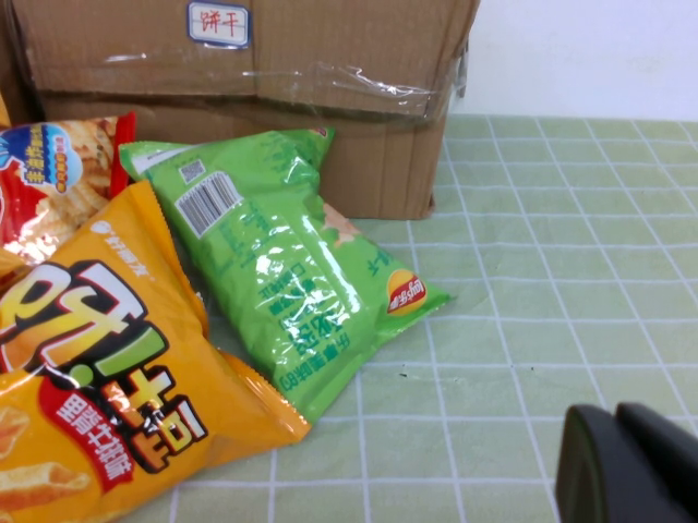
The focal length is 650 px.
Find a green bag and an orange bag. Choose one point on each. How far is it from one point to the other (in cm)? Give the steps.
Green bag: at (285, 262), depth ~ 36.7 cm
Orange bag: at (87, 361), depth ~ 29.1 cm
Offset in the image plane ~ 9.2 cm
Depth offset = 36.7 - 29.1 = 7.6 cm
Distance = sqrt(offset in the image plane**2 + depth offset**2) = sqrt(9.2**2 + 7.6**2) = 11.9 cm
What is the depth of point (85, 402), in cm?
28.5
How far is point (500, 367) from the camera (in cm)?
40.7
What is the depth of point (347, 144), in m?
0.467
